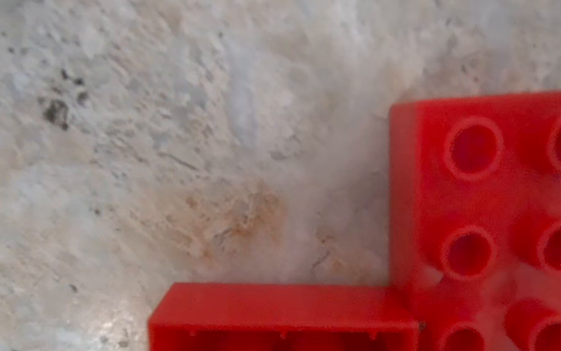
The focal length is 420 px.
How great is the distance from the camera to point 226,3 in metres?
0.09

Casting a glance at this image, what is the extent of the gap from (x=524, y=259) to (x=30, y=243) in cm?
10.4

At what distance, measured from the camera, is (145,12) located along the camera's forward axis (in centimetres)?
9.2

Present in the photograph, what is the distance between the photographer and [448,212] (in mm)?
76

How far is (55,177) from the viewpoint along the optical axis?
0.10 m

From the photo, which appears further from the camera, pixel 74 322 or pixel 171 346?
pixel 74 322

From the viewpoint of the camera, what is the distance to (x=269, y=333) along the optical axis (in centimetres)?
8.3

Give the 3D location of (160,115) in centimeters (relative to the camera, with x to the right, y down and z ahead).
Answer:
(-2.5, -1.1, 9.4)

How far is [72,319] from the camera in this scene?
98mm

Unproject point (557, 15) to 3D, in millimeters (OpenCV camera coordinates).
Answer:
(56, -29, 90)

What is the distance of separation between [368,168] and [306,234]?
0.02 meters

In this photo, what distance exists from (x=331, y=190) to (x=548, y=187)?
0.04 m

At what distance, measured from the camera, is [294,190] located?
9.5 cm

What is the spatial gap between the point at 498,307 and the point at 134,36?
88mm

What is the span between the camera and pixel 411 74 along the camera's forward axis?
3.62 inches

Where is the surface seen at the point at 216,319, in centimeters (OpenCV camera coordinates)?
(-1.2, 2.5, 7.7)

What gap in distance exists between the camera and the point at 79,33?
9.3cm

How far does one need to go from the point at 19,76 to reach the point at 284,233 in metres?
0.06

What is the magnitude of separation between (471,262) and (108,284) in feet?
0.26
